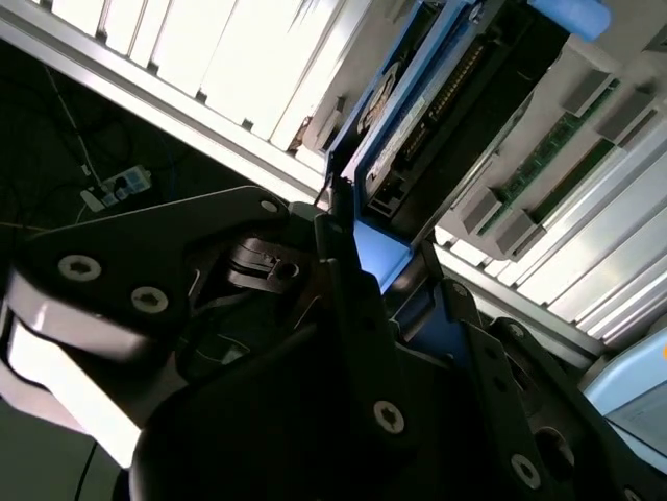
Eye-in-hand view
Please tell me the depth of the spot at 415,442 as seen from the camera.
Looks like 64 millimeters.
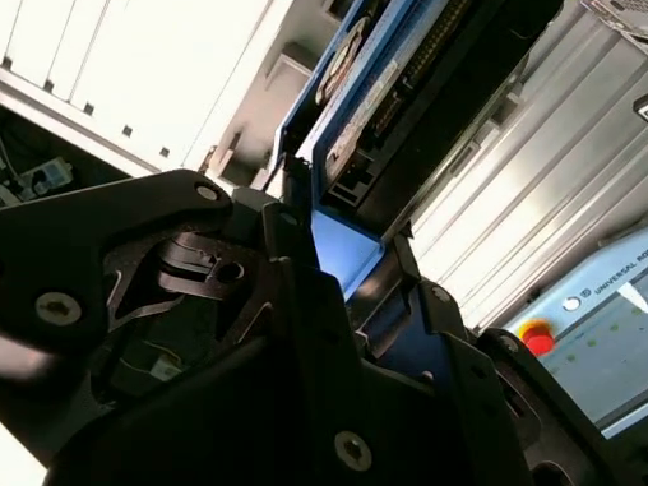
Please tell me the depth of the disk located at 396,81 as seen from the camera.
Looks like 128 millimeters.
